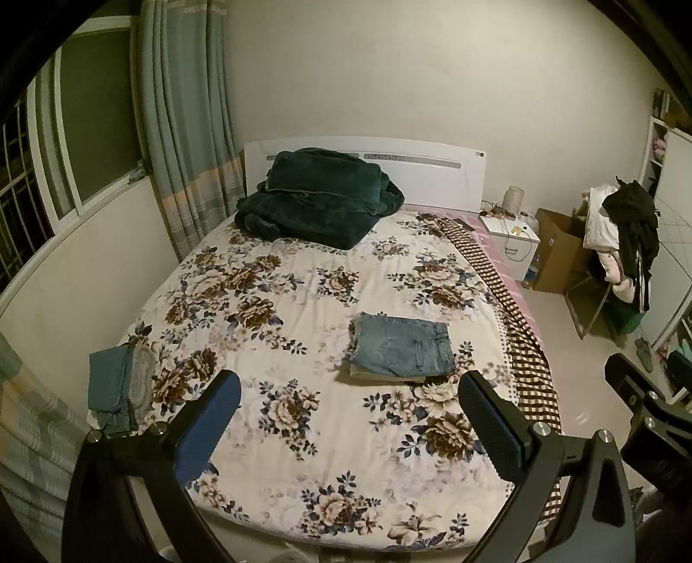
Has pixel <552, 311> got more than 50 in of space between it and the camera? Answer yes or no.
Yes
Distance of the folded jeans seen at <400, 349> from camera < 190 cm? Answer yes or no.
Yes
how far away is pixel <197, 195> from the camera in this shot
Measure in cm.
165.8 cm
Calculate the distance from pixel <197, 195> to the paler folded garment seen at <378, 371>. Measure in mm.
1768 mm
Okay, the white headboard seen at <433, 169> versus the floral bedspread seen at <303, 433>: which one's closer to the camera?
The floral bedspread
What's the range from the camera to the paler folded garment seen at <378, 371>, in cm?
82.8 cm
